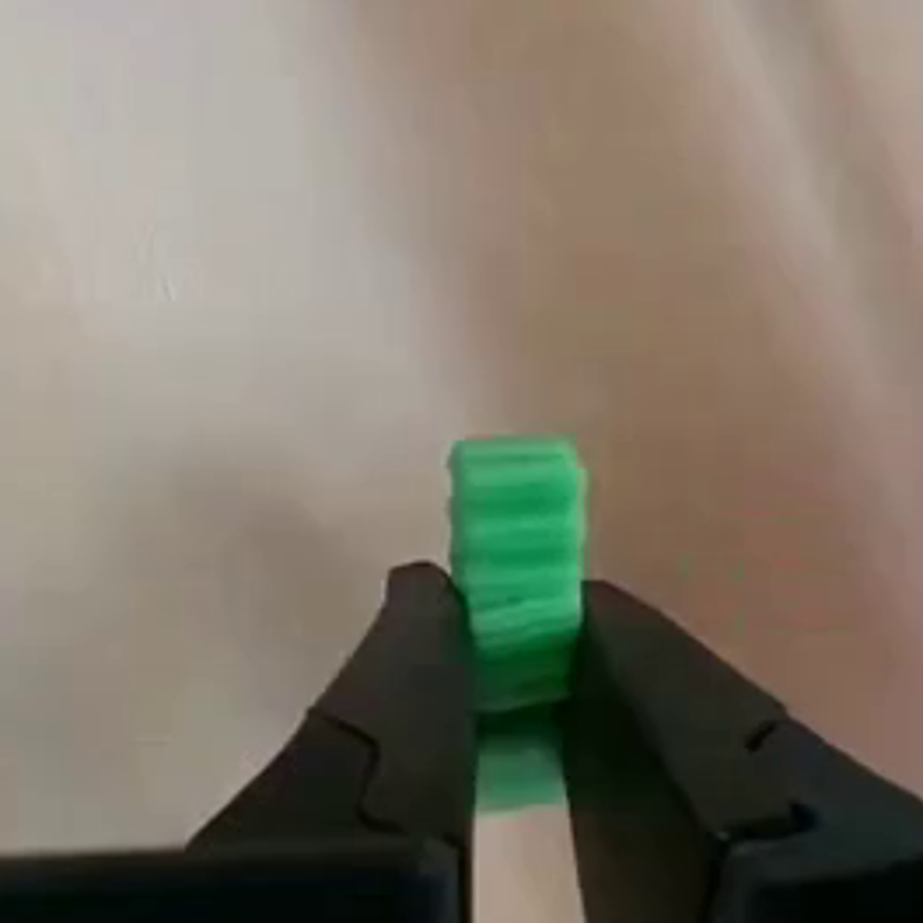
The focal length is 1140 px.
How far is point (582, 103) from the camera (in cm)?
12.2
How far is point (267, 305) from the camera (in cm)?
12.7
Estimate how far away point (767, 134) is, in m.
0.12
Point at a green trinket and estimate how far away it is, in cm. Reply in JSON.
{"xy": [515, 564], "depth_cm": 9.6}
